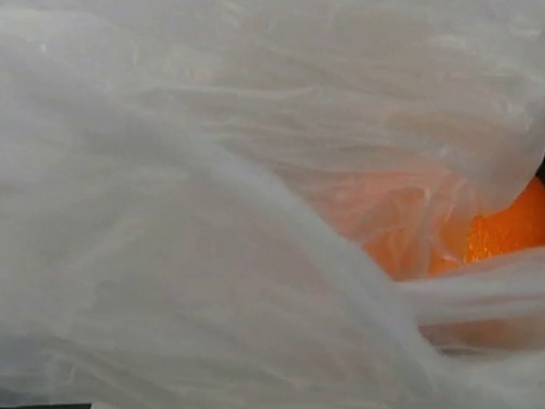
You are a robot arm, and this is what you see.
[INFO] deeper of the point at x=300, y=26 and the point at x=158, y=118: The point at x=300, y=26.
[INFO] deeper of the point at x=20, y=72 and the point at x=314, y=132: The point at x=314, y=132.
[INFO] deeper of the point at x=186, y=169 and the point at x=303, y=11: The point at x=303, y=11.
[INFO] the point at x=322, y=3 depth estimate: 9.3 inches.
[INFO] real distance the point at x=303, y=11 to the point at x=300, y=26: 0.2 inches.
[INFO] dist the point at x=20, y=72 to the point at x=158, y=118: 1.7 inches.
